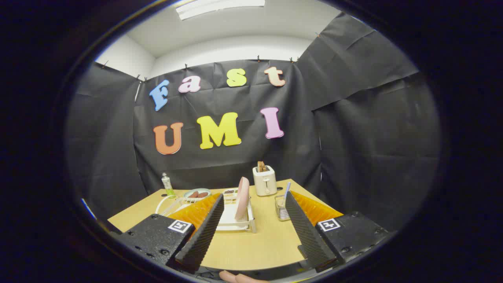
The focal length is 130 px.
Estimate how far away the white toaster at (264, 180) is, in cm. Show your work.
True span ≈ 12.2 cm
Endpoints: (254, 182), (275, 179)
Span in the image = √((275 - 254)² + (182 - 179)²) = 21 px
Depth = focal length · true span / span in the image = 130 · 12.2 / 21 = 75.5 cm
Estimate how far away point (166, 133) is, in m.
0.924
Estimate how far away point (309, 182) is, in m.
1.136
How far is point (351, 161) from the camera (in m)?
0.721
